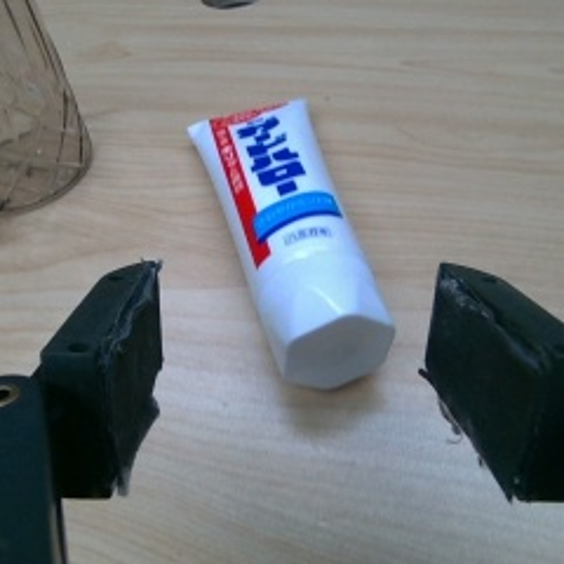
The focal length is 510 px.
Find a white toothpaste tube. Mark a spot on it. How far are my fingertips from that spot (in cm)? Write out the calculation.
Where the fingertips would meet: pixel (293, 311), depth ≈ 11.2 cm
White toothpaste tube: pixel (327, 325), depth ≈ 14.2 cm
Ahead = object depth − fingertip depth = 14.2 − 11.2 = 3.0 cm
Right of the fingertips ≈ 1.2 cm
Down from the fingertips ≈ 0.6 cm
Distance = √(ahead² + right² + down²) = √(3.0² + 1.2² + 0.6²) = 3.3 cm
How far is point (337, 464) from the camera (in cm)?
15.5
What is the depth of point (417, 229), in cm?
20.8
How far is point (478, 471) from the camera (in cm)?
14.9
